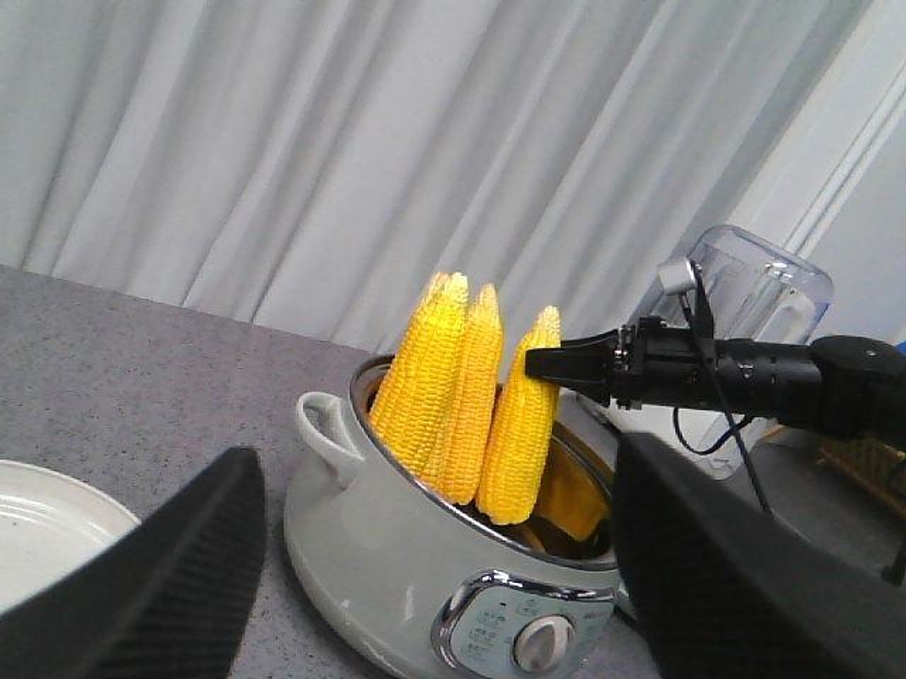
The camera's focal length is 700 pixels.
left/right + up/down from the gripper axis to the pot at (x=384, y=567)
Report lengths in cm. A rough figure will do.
Left by 3 centimeters and down by 23 centimeters.

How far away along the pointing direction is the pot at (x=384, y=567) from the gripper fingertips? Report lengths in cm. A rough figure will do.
24 centimeters.

